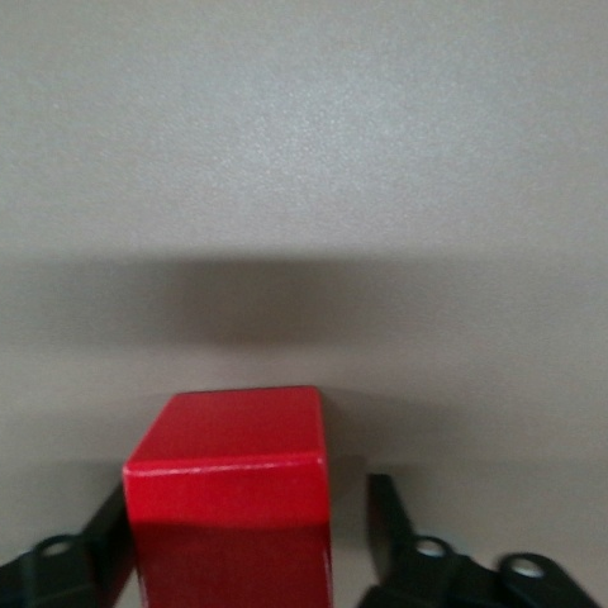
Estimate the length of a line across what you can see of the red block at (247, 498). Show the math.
Real size: about 4.6 cm
Edge pixels: (126, 502), (326, 497)
Apparent size = sqrt((326 - 126)^2 + (502 - 497)^2) = 200 px
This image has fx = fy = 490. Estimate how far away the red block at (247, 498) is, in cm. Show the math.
Distance = focal length * real size / apparent size = 490 * 4.6 / 200 = 11.3 cm
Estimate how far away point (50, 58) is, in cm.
14.1
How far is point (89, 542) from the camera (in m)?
0.116
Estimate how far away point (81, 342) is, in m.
0.157
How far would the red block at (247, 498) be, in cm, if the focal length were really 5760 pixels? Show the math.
Distance = focal length * real size / apparent size = 5760 * 4.6 / 200 = 132.5 cm
